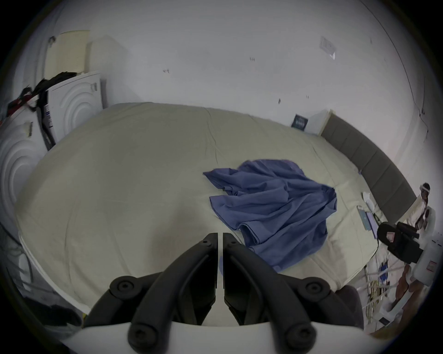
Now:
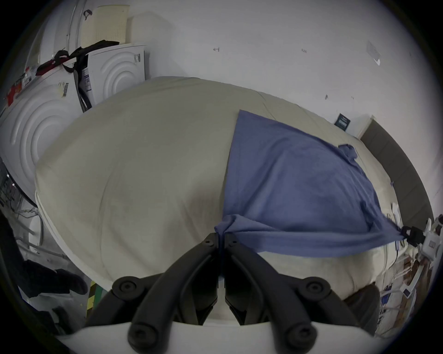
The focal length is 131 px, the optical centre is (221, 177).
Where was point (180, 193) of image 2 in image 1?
[115, 234]
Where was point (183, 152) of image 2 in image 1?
[118, 195]
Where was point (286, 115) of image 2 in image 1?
[231, 130]
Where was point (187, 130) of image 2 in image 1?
[124, 170]
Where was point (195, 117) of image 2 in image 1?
[133, 153]
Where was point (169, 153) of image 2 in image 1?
[107, 197]
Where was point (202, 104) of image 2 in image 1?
[143, 137]
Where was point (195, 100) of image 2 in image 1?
[138, 133]
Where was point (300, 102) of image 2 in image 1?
[254, 111]
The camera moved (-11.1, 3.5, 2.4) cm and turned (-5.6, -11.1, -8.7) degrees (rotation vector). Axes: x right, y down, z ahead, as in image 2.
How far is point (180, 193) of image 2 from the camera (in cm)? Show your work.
Same point in image 1: (115, 234)
Lens distortion: too large to triangulate
Depth by eye ≈ 20.6 cm
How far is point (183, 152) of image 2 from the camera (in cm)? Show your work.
Same point in image 1: (118, 195)
Lens distortion: too large to triangulate
Depth by eye ≈ 26.4 cm
